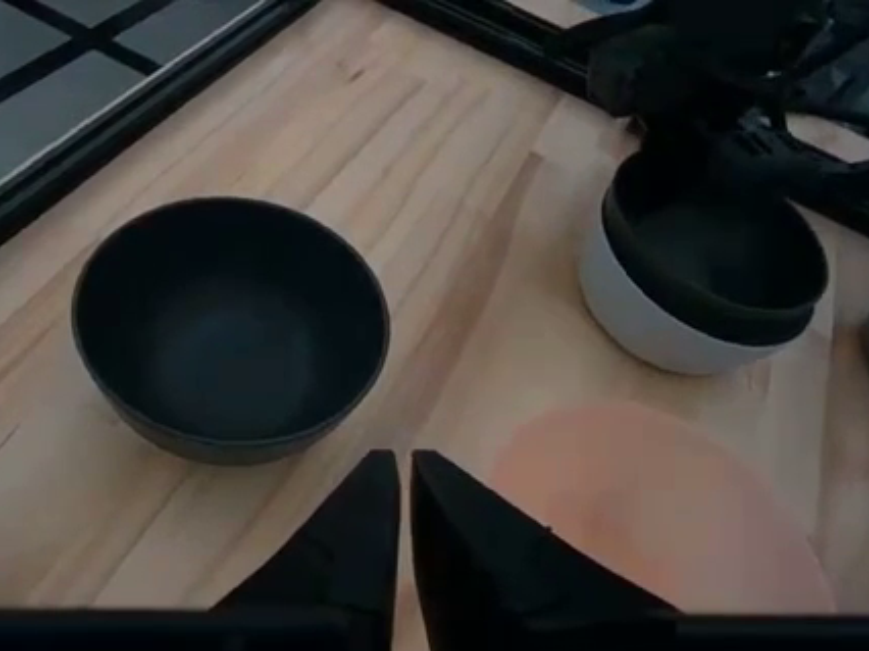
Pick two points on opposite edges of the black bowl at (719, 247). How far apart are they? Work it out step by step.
Physical size ~ 14.3 cm
Edge pixels: (605, 220), (821, 293)
Size in pixels = sqrt((821 - 605)**2 + (293 - 220)**2) = 228 px
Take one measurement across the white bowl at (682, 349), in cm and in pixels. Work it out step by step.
Physical size ~ 12.1 cm
Edge pixels: (580, 260), (732, 366)
Size in pixels = sqrt((732 - 580)**2 + (366 - 260)**2) = 185 px
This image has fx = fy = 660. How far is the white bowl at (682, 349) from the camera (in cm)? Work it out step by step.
Distance = focal length * physical size / size in pixels = 660 * 12.1 / 185 = 43.2 cm
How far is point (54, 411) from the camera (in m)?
0.346
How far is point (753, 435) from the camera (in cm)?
44.4
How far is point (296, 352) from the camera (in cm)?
37.5
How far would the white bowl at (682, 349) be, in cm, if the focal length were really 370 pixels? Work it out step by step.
Distance = focal length * physical size / size in pixels = 370 * 12.1 / 185 = 24.2 cm
